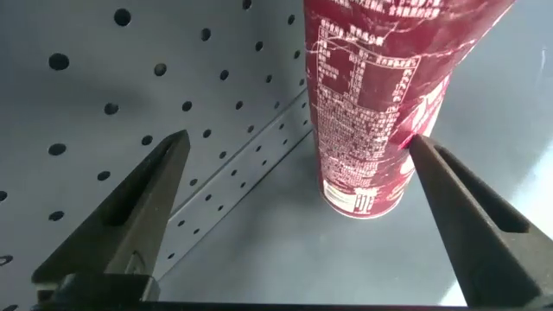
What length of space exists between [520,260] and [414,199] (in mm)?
154

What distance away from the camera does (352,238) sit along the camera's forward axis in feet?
0.682

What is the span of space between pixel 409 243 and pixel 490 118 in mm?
140

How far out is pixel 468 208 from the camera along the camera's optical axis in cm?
8.7

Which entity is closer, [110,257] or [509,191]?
[110,257]

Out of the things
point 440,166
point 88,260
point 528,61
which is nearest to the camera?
point 88,260

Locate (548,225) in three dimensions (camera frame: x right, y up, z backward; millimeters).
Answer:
(192, -46, -197)

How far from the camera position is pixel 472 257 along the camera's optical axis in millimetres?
86

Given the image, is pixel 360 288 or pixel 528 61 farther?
pixel 528 61

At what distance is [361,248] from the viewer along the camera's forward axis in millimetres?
204

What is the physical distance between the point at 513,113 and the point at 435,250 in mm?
149

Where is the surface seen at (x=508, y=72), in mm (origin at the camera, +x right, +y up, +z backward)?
(224, 84, -268)

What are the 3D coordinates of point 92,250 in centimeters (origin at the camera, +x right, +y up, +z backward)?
(-4.7, -2.3, -7.1)

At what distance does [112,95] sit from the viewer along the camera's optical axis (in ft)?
0.358

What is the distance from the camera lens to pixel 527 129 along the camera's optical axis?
0.236m

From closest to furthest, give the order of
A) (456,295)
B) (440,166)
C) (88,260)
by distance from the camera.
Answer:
(88,260), (440,166), (456,295)

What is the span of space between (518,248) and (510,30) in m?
0.330

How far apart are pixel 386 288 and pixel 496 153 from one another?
0.146 meters

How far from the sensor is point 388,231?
20.8cm

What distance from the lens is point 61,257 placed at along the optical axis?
6.9cm

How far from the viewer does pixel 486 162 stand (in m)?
0.225

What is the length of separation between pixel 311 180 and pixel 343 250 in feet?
0.197

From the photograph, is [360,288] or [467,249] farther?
[360,288]
